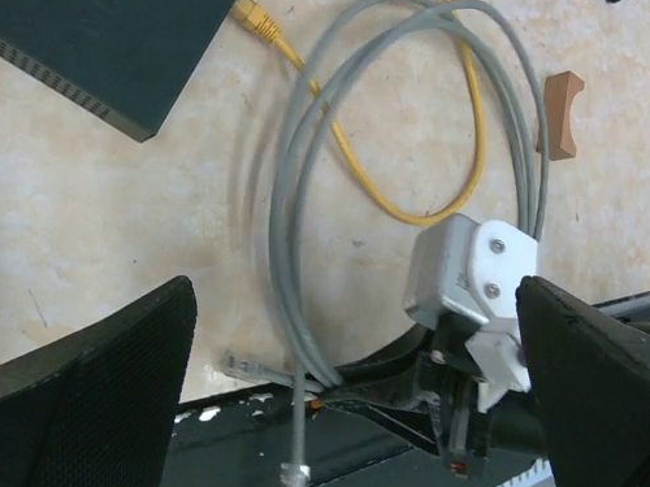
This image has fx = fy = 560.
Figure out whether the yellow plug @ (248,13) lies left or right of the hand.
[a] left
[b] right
a
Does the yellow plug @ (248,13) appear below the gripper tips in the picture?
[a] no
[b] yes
a
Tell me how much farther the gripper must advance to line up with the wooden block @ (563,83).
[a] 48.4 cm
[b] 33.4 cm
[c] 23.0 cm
b
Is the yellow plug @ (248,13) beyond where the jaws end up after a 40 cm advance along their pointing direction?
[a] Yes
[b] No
b
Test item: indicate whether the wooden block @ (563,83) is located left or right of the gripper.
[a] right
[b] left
a
